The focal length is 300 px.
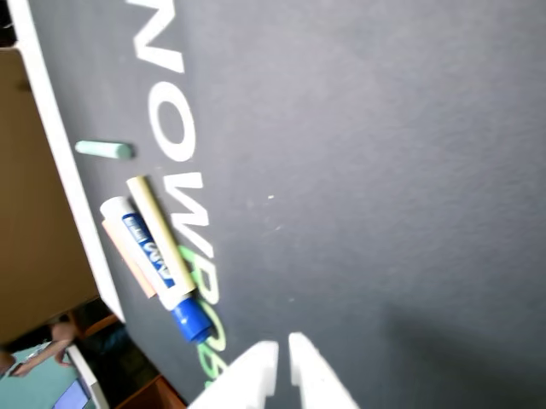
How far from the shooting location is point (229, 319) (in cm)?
17.7

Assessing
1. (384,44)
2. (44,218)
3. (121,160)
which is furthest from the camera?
(44,218)

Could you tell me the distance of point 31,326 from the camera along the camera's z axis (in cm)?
46.1

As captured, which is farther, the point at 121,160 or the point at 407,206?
the point at 121,160

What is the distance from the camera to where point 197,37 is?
0.115 m

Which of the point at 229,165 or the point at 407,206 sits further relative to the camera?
the point at 229,165

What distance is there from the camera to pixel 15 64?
0.373 metres

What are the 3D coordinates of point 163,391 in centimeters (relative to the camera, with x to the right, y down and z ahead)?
(-55.1, 93.8, 151.8)

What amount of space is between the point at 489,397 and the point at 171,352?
26.4cm

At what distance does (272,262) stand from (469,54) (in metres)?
0.098

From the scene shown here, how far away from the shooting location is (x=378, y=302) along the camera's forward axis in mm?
100

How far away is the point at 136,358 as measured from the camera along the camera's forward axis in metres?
1.819

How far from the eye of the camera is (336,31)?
3.10 inches

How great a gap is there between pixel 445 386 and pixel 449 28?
0.329 ft

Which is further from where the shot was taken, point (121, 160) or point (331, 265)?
point (121, 160)

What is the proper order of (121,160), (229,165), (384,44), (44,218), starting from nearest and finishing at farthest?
(384,44), (229,165), (121,160), (44,218)

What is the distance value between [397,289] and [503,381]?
0.116 feet

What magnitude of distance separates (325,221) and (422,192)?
34mm

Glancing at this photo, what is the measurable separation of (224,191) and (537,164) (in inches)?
4.26

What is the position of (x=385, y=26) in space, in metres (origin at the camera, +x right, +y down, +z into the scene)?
(0.027, -0.043, 0.071)

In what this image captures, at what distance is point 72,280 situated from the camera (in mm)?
489

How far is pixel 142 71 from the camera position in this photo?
150 mm

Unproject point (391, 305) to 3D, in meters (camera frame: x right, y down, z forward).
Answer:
(0.039, 0.032, 0.096)
